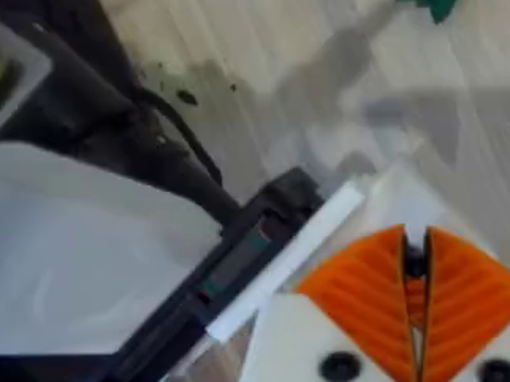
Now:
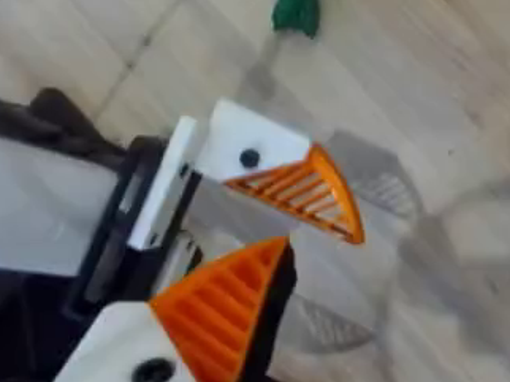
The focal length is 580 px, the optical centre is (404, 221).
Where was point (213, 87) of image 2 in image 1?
[287, 32]
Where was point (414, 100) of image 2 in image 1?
out of view
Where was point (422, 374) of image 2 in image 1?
out of view
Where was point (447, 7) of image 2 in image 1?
out of view
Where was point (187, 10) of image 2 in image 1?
out of view
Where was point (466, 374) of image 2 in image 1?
out of view
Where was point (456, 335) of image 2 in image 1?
out of view
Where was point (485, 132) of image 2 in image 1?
out of view
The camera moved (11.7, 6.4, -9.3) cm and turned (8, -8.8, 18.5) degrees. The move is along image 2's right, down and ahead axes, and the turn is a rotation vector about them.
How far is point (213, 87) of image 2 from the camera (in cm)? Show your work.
Match in image 1: (287, 32)
Lens distortion: small
Without the rotation = (287, 32) rotated by (-8, 8.8, -18.5) degrees = (340, 150)
Disparity in x = 340 − 213 = 127 px
Pixels from centre = 340 − 404 = -64 px
Depth = (focal length × move right − pixels from centre × move ahead) ÷ disparity = (580 × 11.7 − (-64) × (-9.3)) ÷ 127 = (6786 − 595.2) ÷ 127 = 6190.8 ÷ 127 = 48.7 cm
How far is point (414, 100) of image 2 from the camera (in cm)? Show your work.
Match in image 1: out of view, so can't triangulate
Estimated depth ≈ 45.3 cm
